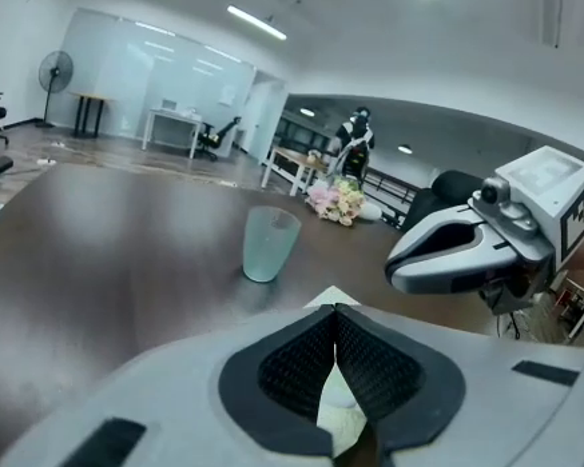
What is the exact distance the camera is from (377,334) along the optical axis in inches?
2.95

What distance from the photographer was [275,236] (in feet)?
0.902

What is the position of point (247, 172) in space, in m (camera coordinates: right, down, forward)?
(-0.964, -1.275, 4.203)

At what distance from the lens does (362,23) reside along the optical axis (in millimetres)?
2495

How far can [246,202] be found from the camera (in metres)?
0.587

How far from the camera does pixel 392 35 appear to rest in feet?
7.225

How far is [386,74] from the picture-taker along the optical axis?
2481mm

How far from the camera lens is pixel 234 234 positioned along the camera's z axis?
1.355 ft

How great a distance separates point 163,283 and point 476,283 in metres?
0.327

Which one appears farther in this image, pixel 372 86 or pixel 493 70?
pixel 372 86

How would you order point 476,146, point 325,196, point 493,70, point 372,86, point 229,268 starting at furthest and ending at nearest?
point 476,146, point 372,86, point 493,70, point 325,196, point 229,268

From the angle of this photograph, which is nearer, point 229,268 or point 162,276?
point 162,276

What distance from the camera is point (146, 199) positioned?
15.74 inches

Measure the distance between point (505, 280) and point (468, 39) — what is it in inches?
141.27

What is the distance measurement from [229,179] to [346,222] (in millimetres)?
3133

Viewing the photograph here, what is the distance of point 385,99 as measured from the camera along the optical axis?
103.21 inches

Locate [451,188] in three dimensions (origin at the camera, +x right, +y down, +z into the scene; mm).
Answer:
(761, -201, 774)

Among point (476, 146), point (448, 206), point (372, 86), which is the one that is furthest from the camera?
point (476, 146)

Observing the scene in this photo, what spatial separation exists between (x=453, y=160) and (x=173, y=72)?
23.088 feet

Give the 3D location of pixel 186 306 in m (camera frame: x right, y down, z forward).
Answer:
(-0.125, 0.087, 0.230)

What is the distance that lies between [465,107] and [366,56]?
7.197 feet

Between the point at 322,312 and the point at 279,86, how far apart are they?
599.9cm
